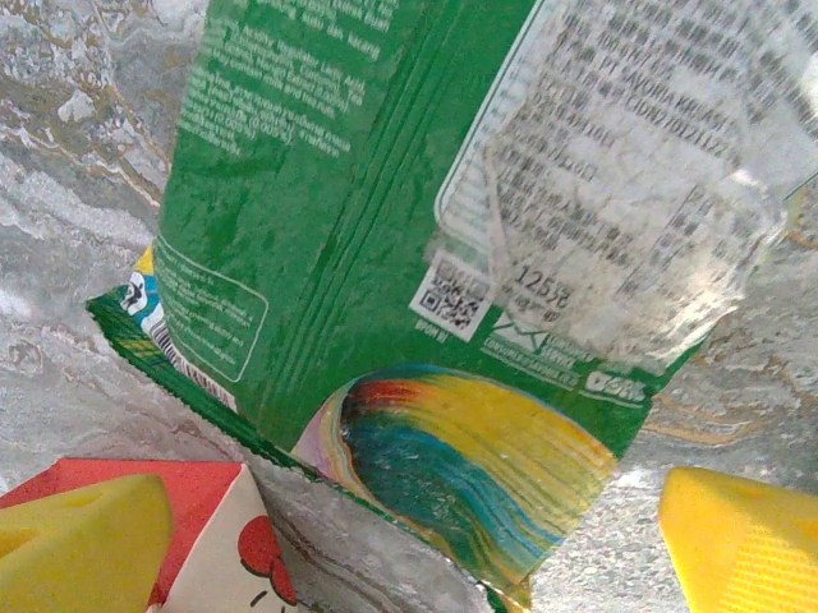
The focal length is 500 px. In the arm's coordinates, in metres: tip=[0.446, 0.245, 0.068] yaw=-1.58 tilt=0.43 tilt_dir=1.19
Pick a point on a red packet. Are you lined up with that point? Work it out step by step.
Red packet: at (223, 567)
Where the gripper would land: (430, 474)
Offset right in the picture ≈ -0.073 m
Offset up in the picture ≈ -0.061 m
Picture right, in the arm's axes = (cos(yaw), sin(yaw)) = (cos(-1.58), sin(-1.58)) = (-0.009, -1.000)
Picture up, in the arm's axes = (-sin(yaw), cos(yaw)) = (1.000, -0.009)
Move = offset right × picture right + offset up × picture up = -0.073 × (-0.009, -1.000) + (-0.061) × (1.000, -0.009) = (-0.060, 0.074) m
New position = tip + move = (0.446, 0.245) + (-0.060, 0.074) = (0.386, 0.319) m
Distance to move = √((-0.060)² + 0.074²) = 0.095 m
Lined up (within 0.02 m)? 0.095 ≥ 0.02, so no
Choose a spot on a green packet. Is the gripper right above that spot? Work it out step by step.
Green packet: at (458, 224)
Where the gripper would land: (430, 474)
Offset right in the picture ≈ 0.008 m
Offset up in the picture ≈ 0.051 m
Picture right, in the arm's axes = (cos(yaw), sin(yaw)) = (cos(-1.58), sin(-1.58)) = (-0.009, -1.000)
Picture up, in the arm's axes = (-sin(yaw), cos(yaw)) = (1.000, -0.009)
Move = offset right × picture right + offset up × picture up = 0.008 × (-0.009, -1.000) + 0.051 × (1.000, -0.009) = (0.051, -0.008) m
New position = tip + move = (0.446, 0.245) + (0.051, -0.008) = (0.497, 0.237) m
Distance to move = √(0.051² + (-0.008)²) = 0.052 m
Lined up (within 0.02 m)? 0.052 ≥ 0.02, so no
